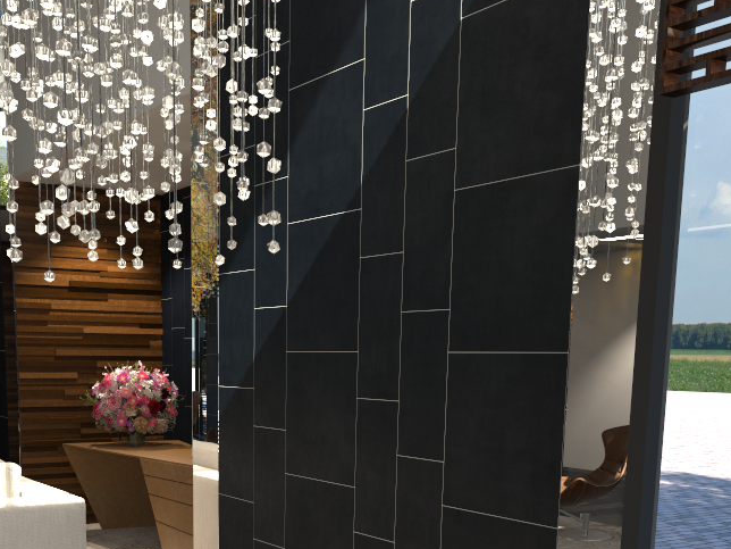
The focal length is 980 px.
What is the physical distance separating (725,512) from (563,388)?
677mm

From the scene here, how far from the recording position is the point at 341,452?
13.5ft

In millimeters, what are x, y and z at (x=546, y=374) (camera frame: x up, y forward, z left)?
(-321, 3229, -581)

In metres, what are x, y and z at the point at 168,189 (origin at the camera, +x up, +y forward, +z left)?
(0.30, 3.71, 0.72)

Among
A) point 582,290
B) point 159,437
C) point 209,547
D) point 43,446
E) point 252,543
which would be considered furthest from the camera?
point 159,437

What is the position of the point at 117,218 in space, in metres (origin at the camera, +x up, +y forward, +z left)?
(0.46, 8.46, 2.08)

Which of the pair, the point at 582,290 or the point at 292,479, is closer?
the point at 582,290

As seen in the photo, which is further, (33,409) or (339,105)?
(33,409)

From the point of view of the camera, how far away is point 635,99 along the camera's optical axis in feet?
10.1

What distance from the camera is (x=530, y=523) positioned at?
10.6 feet

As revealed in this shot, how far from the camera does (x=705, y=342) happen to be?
278 centimetres

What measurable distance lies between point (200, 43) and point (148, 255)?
5046mm

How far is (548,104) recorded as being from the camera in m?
3.34

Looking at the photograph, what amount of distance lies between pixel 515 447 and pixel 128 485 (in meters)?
5.38

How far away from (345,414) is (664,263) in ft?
5.35

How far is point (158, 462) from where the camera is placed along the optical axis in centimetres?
661

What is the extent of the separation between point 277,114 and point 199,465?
182 centimetres

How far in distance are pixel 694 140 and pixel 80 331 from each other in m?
6.25

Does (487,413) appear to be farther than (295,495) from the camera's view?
No

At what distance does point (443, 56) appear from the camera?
3771 mm

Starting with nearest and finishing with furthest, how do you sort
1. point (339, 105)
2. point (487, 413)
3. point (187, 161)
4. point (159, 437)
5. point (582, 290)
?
point (582, 290), point (487, 413), point (339, 105), point (187, 161), point (159, 437)

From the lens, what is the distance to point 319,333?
4300 mm

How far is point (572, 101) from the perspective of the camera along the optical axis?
3261mm
